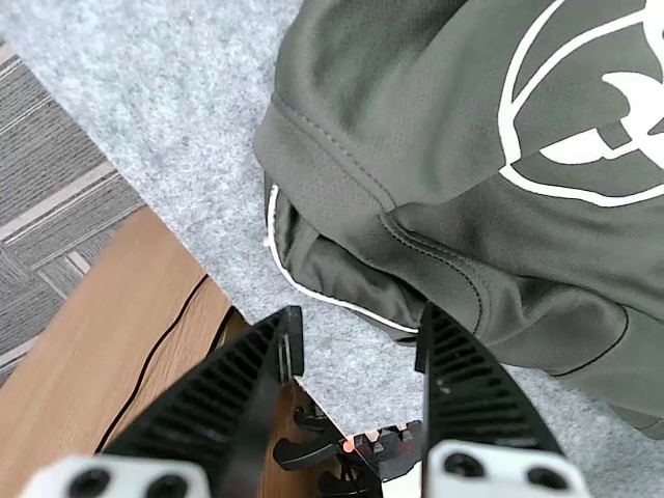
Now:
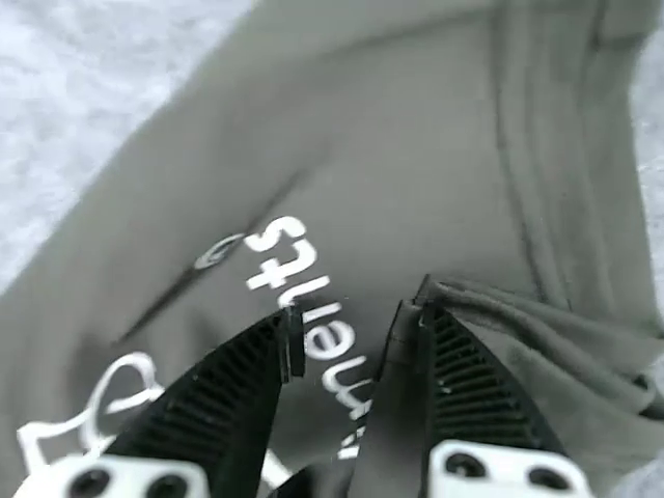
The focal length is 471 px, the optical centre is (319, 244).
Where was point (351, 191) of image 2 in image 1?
out of view
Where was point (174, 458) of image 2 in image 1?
on the gripper
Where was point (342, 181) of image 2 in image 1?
out of view
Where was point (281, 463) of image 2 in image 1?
out of view
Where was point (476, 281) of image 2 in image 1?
out of view
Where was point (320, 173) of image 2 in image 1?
out of view
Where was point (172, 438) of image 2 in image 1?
on the gripper
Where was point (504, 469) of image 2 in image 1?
on the gripper
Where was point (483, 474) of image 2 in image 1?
on the gripper
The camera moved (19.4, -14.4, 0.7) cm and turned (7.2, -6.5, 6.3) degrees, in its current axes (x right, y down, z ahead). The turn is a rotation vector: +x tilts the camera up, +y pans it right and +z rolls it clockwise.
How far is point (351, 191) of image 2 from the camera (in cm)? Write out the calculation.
In image 1: out of view, so can't triangulate
Depth by eye ≈ 12.6 cm
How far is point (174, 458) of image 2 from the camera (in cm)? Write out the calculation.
In image 1: it moves with the camera, so can't triangulate
Depth by eye ≈ 8.0 cm
